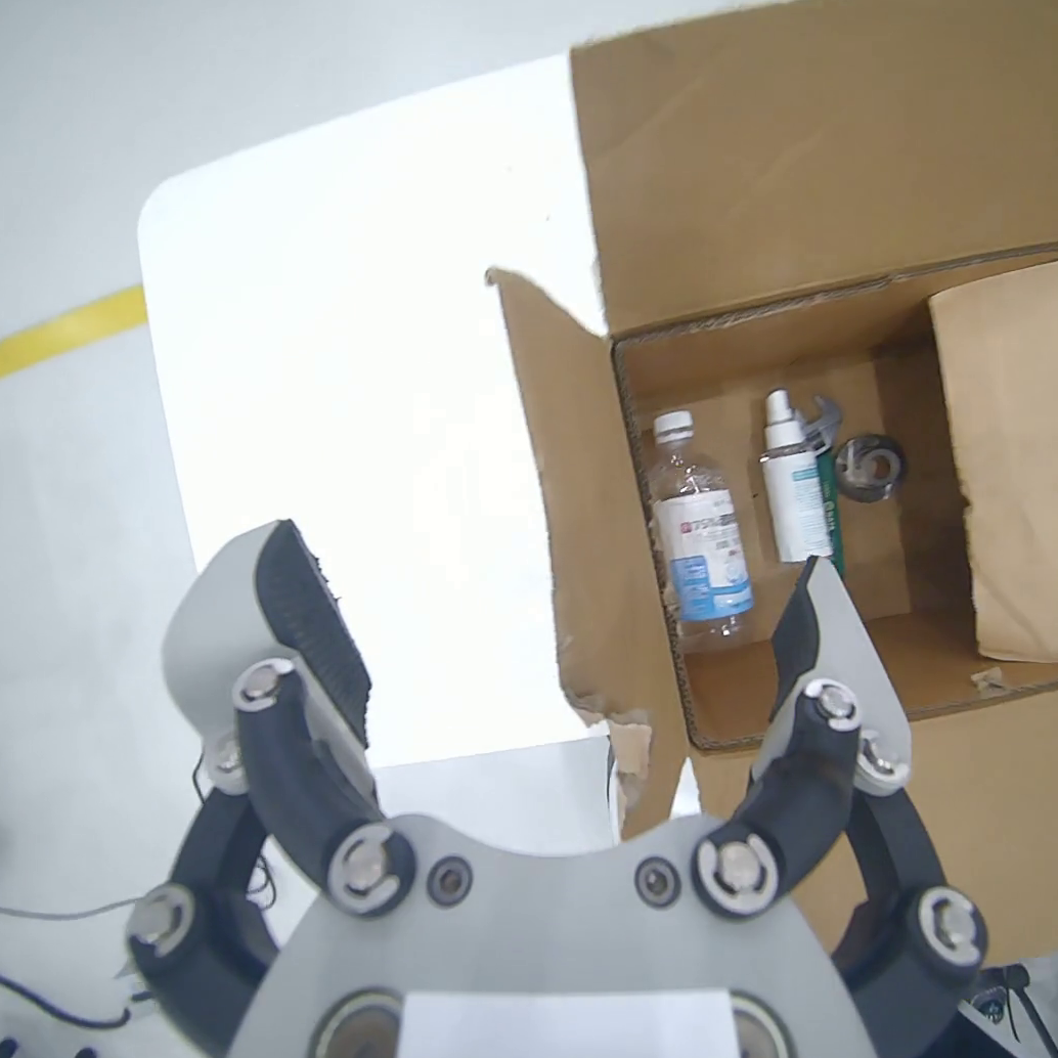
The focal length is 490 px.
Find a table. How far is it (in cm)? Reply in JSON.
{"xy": [331, 351], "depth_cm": 43.2}
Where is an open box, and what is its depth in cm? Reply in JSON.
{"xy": [844, 194], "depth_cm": 20.7}
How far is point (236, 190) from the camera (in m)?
0.433
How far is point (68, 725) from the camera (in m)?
1.134
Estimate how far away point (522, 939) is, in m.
0.052
